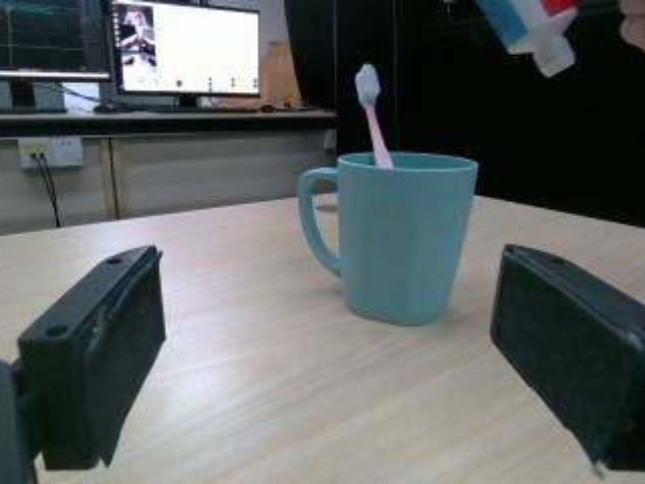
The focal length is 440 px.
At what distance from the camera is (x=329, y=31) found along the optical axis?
1.921 meters

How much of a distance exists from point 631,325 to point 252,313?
244 mm

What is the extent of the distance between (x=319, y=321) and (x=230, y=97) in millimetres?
1719

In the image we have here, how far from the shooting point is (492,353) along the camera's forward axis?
10.15 inches

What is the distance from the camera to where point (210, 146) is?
1.569 meters

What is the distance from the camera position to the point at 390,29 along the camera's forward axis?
1440mm

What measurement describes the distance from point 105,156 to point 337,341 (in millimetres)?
1333

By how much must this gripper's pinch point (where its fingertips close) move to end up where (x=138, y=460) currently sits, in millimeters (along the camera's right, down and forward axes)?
(-73, 80, 54)

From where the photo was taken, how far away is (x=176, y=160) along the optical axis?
150.5 centimetres

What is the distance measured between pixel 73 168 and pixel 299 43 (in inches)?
49.05

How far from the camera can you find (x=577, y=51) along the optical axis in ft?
3.856

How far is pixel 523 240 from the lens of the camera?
1.557ft

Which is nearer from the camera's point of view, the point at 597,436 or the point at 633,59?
the point at 597,436

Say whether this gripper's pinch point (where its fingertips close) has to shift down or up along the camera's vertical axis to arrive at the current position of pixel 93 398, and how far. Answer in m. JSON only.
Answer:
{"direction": "down", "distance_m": 0.016}

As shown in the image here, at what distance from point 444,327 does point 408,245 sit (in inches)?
2.53

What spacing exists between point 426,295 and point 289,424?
12.5cm

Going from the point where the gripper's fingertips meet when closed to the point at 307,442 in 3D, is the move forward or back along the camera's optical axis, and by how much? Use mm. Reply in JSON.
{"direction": "forward", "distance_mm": 71}

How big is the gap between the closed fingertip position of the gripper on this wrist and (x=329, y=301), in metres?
0.205

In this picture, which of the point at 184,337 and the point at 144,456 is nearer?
the point at 144,456

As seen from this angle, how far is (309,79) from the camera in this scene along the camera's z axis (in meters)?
2.079

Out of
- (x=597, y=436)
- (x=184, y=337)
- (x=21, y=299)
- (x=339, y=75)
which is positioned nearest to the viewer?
(x=597, y=436)

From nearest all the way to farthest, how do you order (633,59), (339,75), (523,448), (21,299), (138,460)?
(138,460), (523,448), (21,299), (633,59), (339,75)

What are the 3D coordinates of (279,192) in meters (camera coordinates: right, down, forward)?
(-0.185, -0.207, 1.832)

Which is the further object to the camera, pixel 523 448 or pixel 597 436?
pixel 523 448

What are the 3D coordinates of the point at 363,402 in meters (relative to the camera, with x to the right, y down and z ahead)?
(0.019, 0.077, 0.212)

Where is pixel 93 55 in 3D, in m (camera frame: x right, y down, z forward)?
(-0.842, -0.687, 1.535)

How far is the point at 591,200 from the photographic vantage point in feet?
3.898
